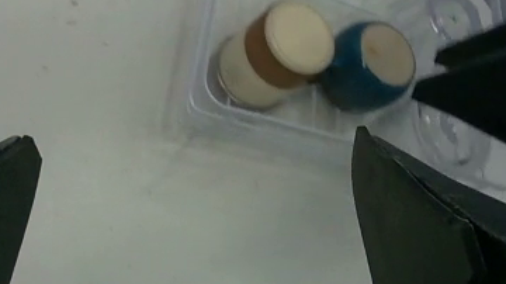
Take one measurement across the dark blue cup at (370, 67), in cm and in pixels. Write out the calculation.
Real size ≈ 8.8 cm
Edge pixels: (352, 112), (387, 26)
Size in the image = √((387 - 352)² + (112 - 26)²) = 93 px
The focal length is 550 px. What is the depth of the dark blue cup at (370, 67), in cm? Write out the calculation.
Depth = focal length · real size / size in the image = 550 · 8.8 / 93 = 52.0 cm
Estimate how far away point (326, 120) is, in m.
0.556
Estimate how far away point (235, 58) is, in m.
0.470
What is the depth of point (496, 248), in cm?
7.8
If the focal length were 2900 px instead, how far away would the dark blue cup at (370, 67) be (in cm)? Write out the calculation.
Depth = focal length · real size / size in the image = 2900 · 8.8 / 93 = 274.4 cm
